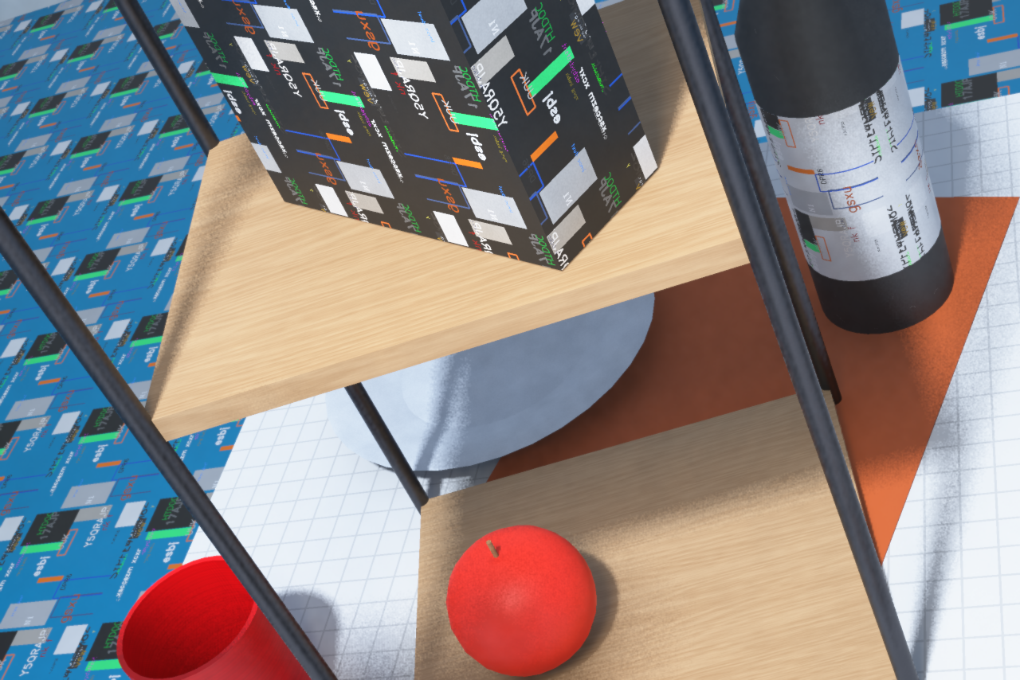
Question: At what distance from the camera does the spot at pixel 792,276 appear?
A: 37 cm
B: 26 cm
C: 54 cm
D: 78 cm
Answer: D: 78 cm

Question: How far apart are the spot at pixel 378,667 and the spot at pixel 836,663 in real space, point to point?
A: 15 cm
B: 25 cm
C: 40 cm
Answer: B: 25 cm

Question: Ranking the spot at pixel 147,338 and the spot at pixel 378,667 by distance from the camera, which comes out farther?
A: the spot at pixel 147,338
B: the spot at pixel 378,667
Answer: A: the spot at pixel 147,338

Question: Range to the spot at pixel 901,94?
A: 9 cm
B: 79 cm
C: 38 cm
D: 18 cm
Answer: B: 79 cm

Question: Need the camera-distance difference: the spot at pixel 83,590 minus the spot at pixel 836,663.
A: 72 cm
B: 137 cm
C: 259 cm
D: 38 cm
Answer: B: 137 cm

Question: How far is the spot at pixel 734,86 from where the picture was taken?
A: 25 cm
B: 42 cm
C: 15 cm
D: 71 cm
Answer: D: 71 cm

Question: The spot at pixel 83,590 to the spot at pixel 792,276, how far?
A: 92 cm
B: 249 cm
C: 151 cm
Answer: C: 151 cm

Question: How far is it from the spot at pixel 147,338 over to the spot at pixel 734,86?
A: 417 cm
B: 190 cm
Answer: B: 190 cm

